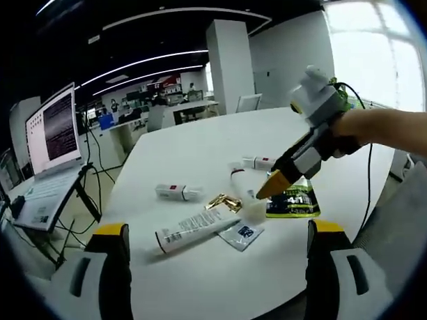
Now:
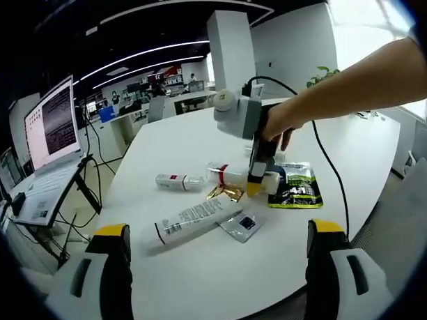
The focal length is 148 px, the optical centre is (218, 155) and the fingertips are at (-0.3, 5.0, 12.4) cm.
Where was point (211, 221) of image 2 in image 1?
[210, 230]
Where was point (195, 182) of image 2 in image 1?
[194, 192]
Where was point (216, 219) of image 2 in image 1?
[216, 229]
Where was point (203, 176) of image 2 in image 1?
[203, 187]
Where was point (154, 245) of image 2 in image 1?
[154, 253]
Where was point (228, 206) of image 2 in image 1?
[227, 216]
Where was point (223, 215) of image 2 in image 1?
[222, 224]
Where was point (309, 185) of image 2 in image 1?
[306, 194]
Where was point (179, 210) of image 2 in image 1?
[179, 220]
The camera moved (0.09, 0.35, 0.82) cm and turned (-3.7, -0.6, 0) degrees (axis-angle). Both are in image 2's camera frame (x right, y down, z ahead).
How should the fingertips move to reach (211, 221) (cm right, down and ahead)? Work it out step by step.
Match in image 1: (210, 230)
Lens distortion: small
Without the rotation = (210, 230) rotated by (3.7, 0.6, 0) degrees = (212, 218)
Disparity in y = 218 - 221 = -3 px, too small to triangulate
Estimated depth ~ 23.7 cm
Right of the camera ~ -1.2 cm
Down from the camera ~ 11.3 cm
Offset = (right, down, depth) - fingertips = (-1.2, 11.3, 23.7) - (-0.3, 5.0, 12.4) = (-0.9, 6.3, 11.3) cm
Between the fingers? no
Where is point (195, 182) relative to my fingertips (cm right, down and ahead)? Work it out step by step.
Match in image 1: (194, 192)
Lens distortion: small
Without the rotation = (194, 192) rotated by (3.7, 0.6, 0) degrees = (196, 182)
Disparity in x = 196 - 195 = 1 px, too small to triangulate
Estimated depth ~ 32.9 cm
Right of the camera ~ -5.3 cm
Down from the camera ~ 6.1 cm
Offset = (right, down, depth) - fingertips = (-5.3, 6.1, 32.9) - (-0.3, 5.0, 12.4) = (-5.0, 1.1, 20.5) cm
Between the fingers? no
